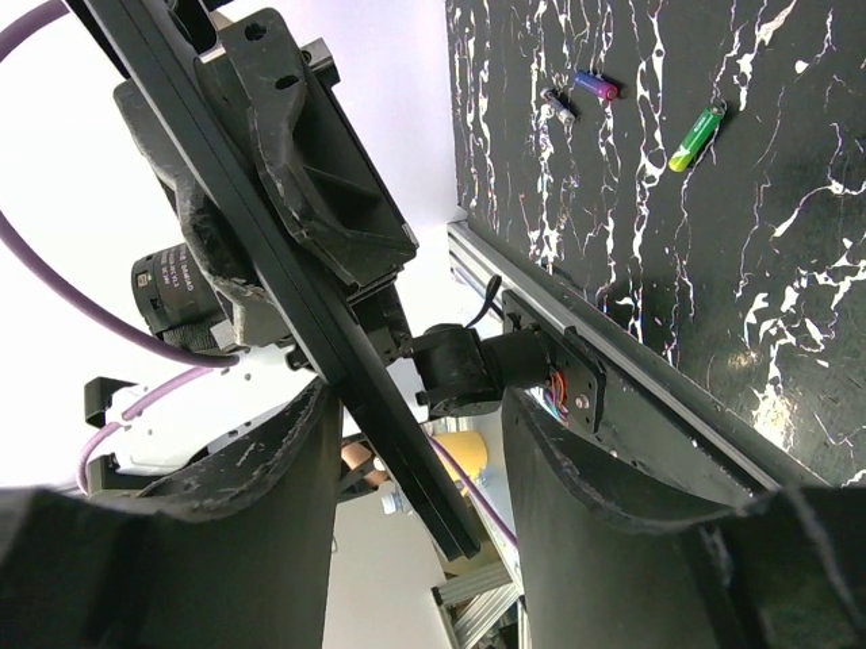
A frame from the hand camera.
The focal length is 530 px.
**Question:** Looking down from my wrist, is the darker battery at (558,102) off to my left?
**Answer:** No.

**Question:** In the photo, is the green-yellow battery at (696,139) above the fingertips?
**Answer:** Yes.

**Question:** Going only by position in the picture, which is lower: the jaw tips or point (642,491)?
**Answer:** Point (642,491).

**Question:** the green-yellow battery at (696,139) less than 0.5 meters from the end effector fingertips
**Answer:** Yes.

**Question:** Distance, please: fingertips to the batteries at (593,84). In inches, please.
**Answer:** ~12.4 inches.

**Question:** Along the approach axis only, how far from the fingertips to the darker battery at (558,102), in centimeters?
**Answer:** ~33.2 centimeters.

